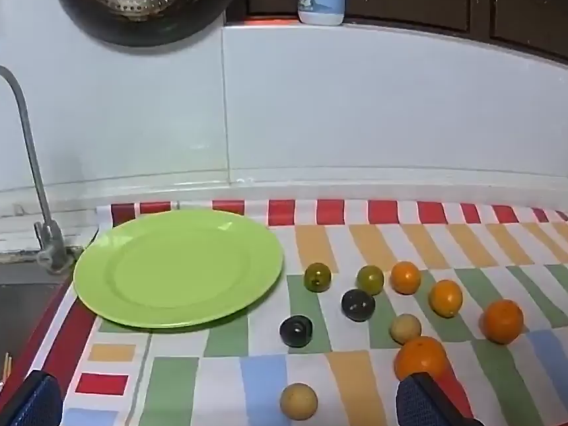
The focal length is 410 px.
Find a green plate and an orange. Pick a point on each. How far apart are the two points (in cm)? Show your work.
Green plate: pixel (180, 267), depth ≈ 42.6 cm
Orange: pixel (503, 318), depth ≈ 29.2 cm
Offset across the image ≈ 29.2 cm
Depth offset = 42.6 − 29.2 = 13.4 cm
Straight-line distance = √(offset across the image² + depth offset²) = √(29.2² + 13.4²) = 32.1 cm
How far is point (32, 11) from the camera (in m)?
0.393
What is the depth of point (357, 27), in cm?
42.2
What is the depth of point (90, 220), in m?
0.530
